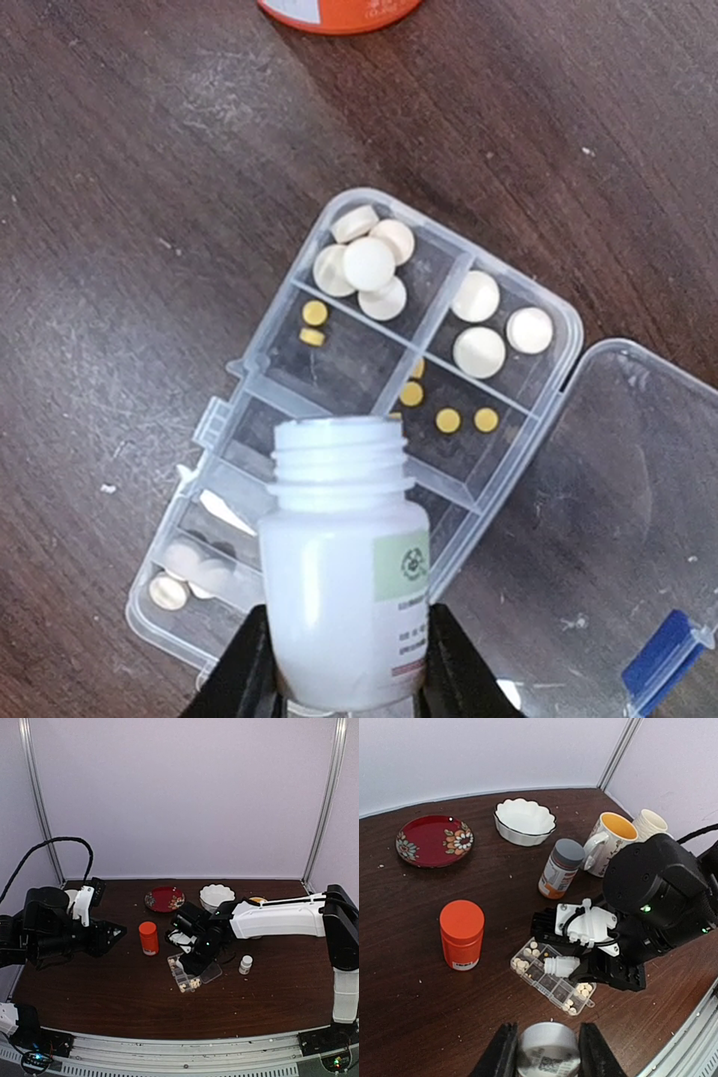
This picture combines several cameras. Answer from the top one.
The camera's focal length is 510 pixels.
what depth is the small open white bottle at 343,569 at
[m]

around 0.070 meters

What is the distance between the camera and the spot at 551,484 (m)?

around 0.129 meters

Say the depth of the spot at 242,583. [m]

around 0.124 meters

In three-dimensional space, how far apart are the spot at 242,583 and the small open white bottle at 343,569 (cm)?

around 6.7 centimeters

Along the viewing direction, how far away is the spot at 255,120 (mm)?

around 119 millimeters

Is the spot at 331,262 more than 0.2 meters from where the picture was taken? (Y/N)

N

